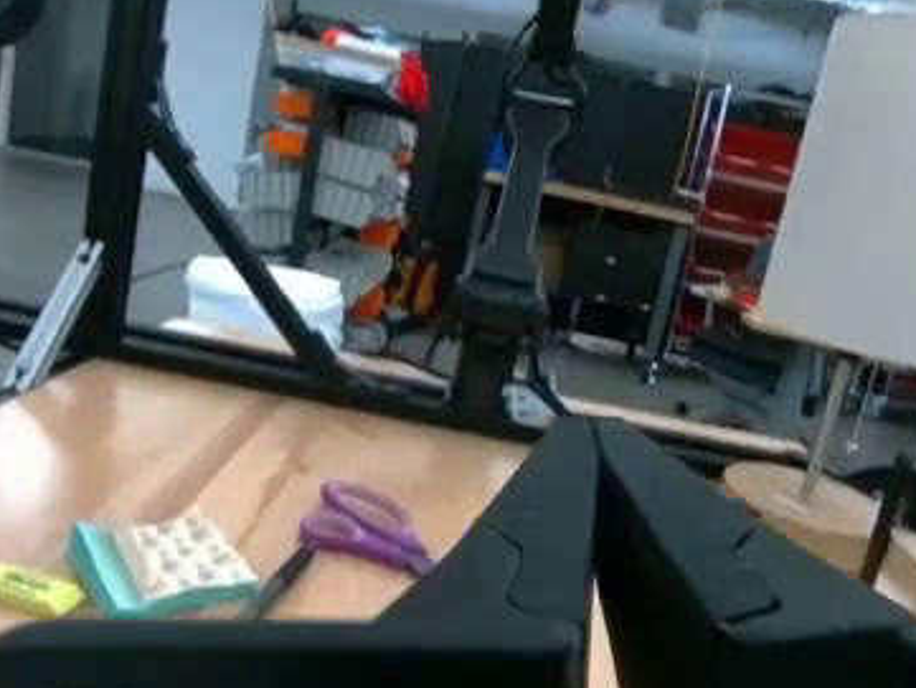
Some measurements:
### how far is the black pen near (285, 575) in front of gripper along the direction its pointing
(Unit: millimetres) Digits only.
283

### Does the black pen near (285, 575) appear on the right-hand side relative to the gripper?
No

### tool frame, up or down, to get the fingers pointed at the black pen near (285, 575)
down

